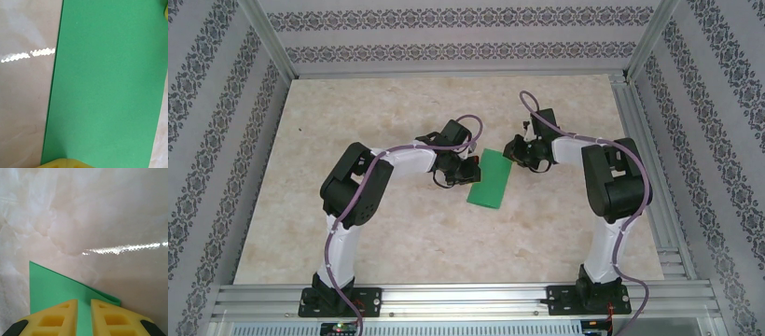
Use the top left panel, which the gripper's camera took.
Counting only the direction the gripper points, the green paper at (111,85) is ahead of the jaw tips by 2 cm.
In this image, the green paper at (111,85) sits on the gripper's right.
